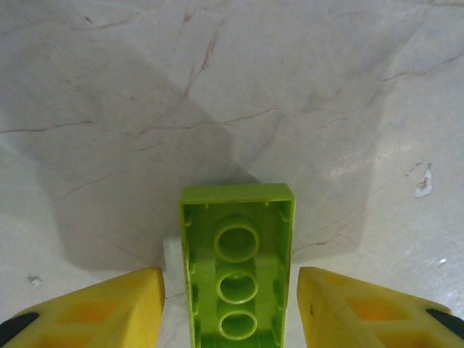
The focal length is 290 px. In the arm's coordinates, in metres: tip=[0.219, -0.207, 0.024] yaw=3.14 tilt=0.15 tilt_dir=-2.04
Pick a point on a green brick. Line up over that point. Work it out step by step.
Green brick: pixel (237, 226)
Going straight down, the gripper lands at: (230, 282)
Gap right in the image ~ 0.001 m
Gap up in the image ~ 0.024 m
Image right, in the arm's axes = (cos(yaw), sin(yaw)) = (cos(3.14), sin(3.14)) = (-1.000, 0.002)
Image up, in the arm's axes = (-sin(yaw), cos(yaw)) = (-0.002, -1.000)
Move = gap right * image right + gap up * image up = 0.001 * (-1.000, 0.002) + 0.024 * (-0.002, -1.000) = (-0.001, -0.024) m
Goal = tip + move = (0.219, -0.207) + (-0.001, -0.024) = (0.218, -0.231) m
Distance to move = sqrt((-0.001)**2 + (-0.024)**2) = 0.024 m
Lined up to begin with (within 0.02 m)? 0.024 >= 0.02, so no
